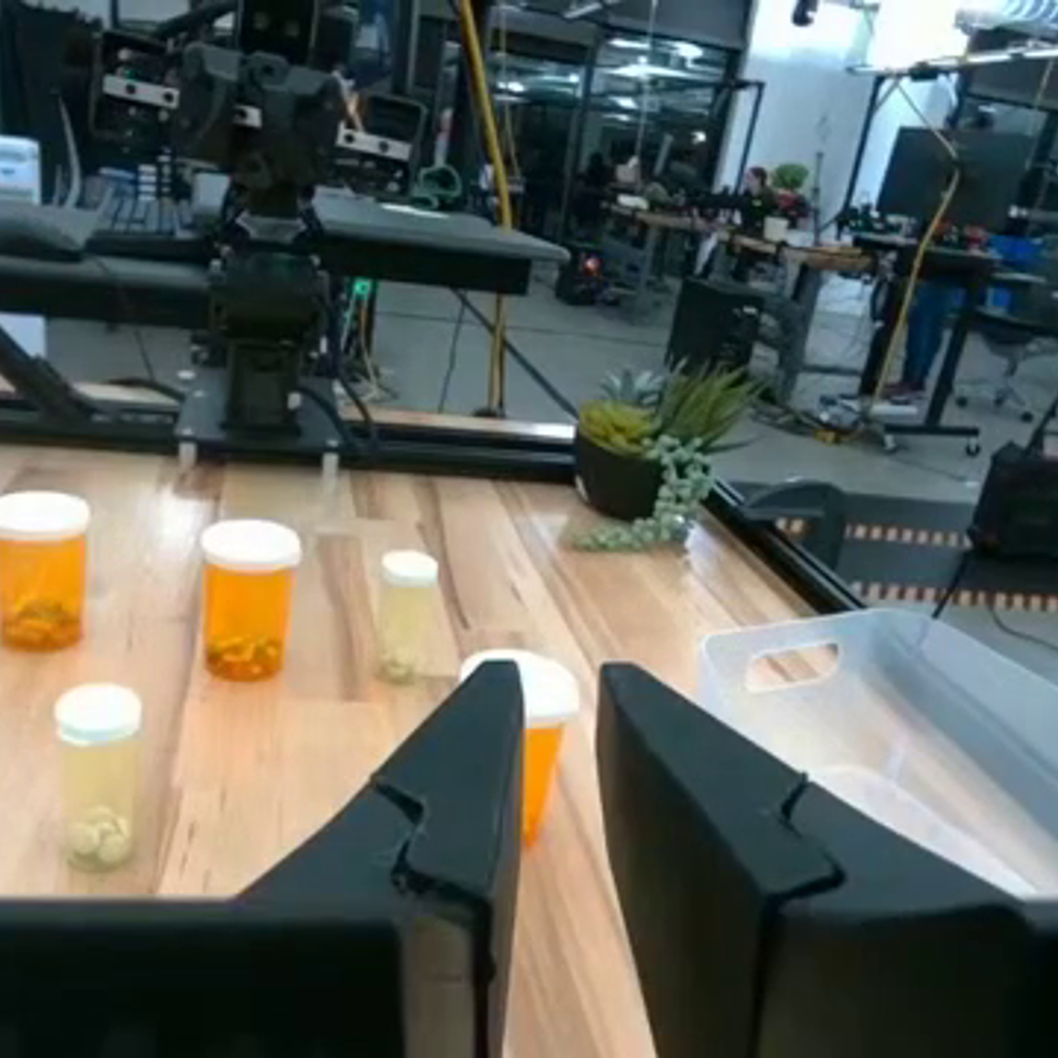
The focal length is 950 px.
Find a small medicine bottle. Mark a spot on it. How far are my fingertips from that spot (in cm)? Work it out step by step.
Where the fingertips would meet: pixel (572, 700), depth ~ 10.9 cm
Small medicine bottle: pixel (409, 571), depth ~ 45.3 cm
Forward = object depth - fingertip depth = 45.3 - 10.9 = 34.4 cm
Right of the fingertips ~ -4.4 cm
Down from the fingertips ~ -0.3 cm
Distance = sqrt(forward**2 + right**2 + down**2) = sqrt(34.4**2 + (-4.4)**2 + (-0.3)**2) = 34.7 cm
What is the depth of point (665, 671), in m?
0.525
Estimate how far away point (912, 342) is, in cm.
435.3
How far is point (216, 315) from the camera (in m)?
0.700
